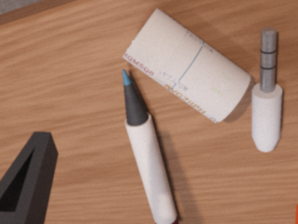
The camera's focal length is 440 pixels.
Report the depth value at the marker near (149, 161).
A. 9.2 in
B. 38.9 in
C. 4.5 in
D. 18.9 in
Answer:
A
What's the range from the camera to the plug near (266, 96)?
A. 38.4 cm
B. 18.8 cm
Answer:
B
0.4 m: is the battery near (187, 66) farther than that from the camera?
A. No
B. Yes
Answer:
A
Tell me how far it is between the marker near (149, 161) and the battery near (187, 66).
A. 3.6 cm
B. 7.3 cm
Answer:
B
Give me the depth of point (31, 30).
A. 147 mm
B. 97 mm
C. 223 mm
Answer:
C
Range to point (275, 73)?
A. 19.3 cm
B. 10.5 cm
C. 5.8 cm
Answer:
A
